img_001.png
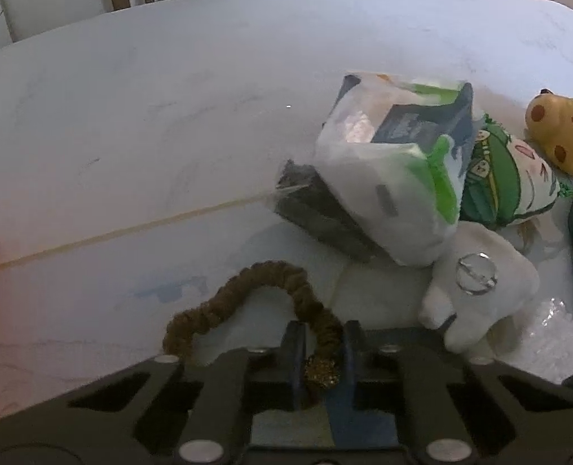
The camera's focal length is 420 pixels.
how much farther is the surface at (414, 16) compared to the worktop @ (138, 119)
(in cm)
About 9.9 cm.
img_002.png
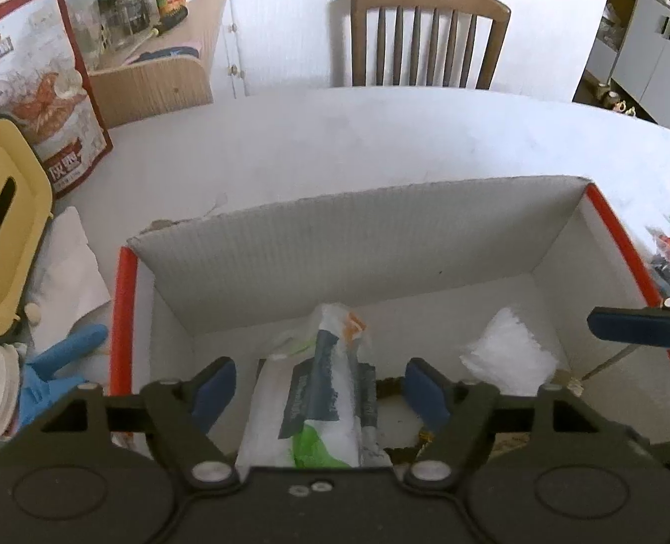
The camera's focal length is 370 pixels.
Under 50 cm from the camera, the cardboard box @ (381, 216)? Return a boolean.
True
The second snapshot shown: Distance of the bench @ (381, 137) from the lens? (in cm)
About 37.0 cm.
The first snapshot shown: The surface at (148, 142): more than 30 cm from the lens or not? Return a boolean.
False
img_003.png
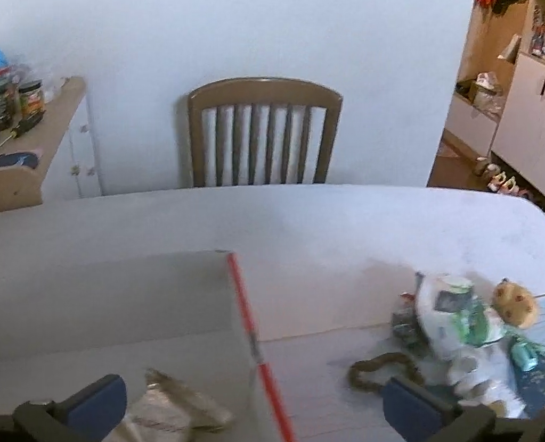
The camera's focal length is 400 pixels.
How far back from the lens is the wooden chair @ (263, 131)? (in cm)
About 122.1 cm.
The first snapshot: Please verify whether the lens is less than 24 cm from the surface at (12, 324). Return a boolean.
True
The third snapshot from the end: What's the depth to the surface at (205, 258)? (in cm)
About 20.2 cm.
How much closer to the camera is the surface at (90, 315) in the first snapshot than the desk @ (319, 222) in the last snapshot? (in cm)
40.0 cm.
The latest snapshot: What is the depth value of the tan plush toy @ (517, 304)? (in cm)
About 43.0 cm.
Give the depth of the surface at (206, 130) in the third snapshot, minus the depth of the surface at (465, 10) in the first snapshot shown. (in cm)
75.0 cm.
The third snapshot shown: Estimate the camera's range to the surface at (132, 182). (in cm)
About 127.2 cm.
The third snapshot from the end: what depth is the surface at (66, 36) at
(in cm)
About 35.2 cm.
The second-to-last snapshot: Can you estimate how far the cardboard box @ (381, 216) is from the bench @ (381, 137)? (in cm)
About 21.3 cm.
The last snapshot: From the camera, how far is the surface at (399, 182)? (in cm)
About 155.8 cm.
